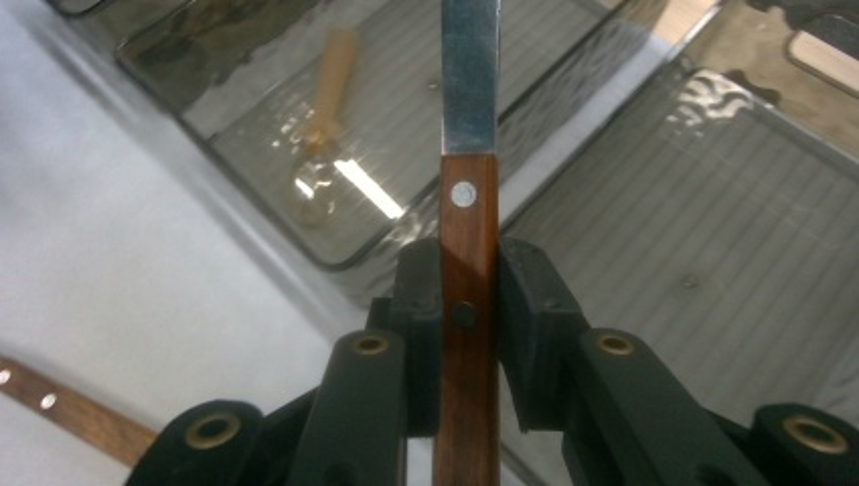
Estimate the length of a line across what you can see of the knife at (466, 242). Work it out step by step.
Real size ≈ 1.1 cm
Edge pixels: (440, 242), (497, 242)
Size in the image = 497 − 440 = 57 px
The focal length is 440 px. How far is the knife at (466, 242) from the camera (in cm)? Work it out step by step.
Depth = focal length × real size / size in the image = 440 × 1.1 / 57 = 8.5 cm
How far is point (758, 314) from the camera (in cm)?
21.7
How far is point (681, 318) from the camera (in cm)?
21.8
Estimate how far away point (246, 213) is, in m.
0.25
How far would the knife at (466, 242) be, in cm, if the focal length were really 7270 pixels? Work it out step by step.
Depth = focal length × real size / size in the image = 7270 × 1.1 / 57 = 140.3 cm
